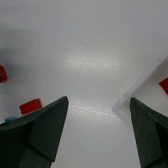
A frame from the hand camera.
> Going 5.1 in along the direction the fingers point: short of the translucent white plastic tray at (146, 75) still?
No
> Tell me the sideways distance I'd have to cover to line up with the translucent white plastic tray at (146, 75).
Just about 3.2 in right.
